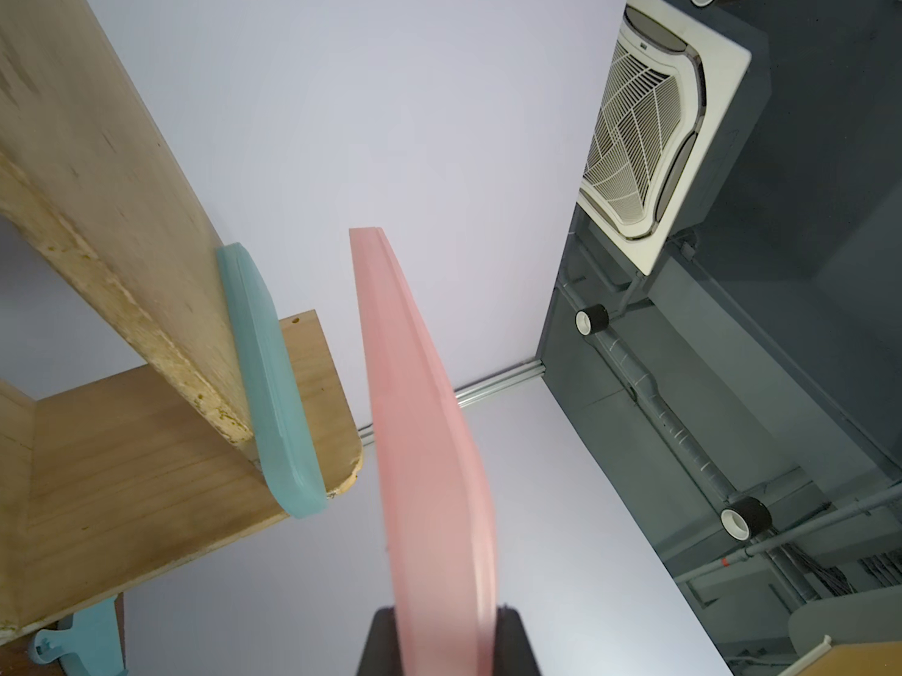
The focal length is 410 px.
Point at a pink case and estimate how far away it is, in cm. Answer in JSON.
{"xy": [435, 488], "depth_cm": 7.7}
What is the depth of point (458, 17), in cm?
42.6
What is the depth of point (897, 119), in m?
1.38
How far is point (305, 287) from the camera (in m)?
0.58
